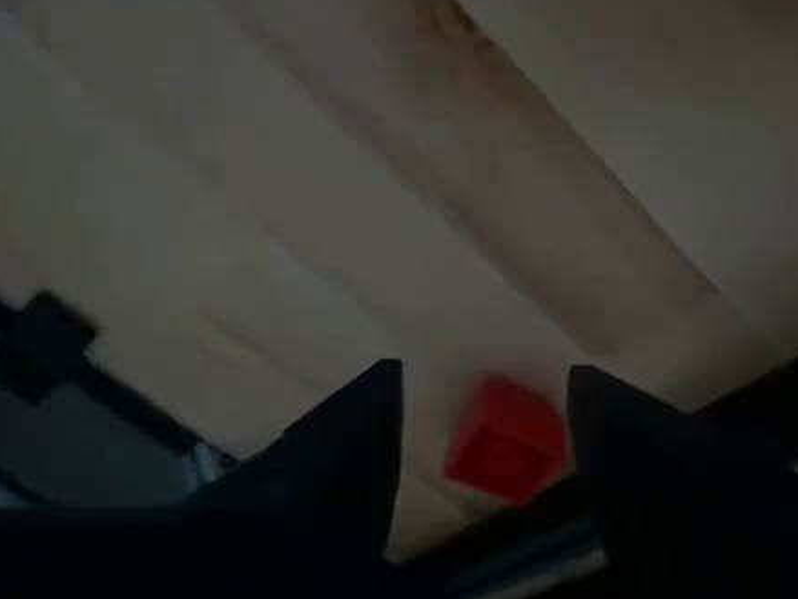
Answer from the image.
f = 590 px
Operator: How broad is the small red block? Roughly is fine.
Robot: approx. 39 mm
Operator: Find the depth of the small red block. Roughly is fine.
Robot: approx. 198 mm
